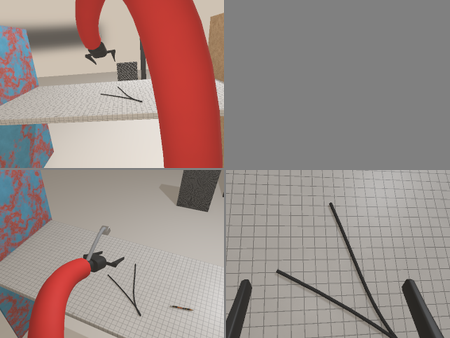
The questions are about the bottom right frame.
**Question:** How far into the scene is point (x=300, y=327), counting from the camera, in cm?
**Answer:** 29.9 centimeters

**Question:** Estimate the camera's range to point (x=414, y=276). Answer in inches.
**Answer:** 14.6 inches

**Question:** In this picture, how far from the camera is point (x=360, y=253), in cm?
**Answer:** 35.9 centimeters

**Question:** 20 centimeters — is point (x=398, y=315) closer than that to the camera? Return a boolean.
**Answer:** false

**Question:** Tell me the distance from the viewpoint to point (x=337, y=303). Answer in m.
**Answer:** 0.317 meters

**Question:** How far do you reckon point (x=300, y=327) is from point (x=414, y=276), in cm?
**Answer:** 23.1 centimeters

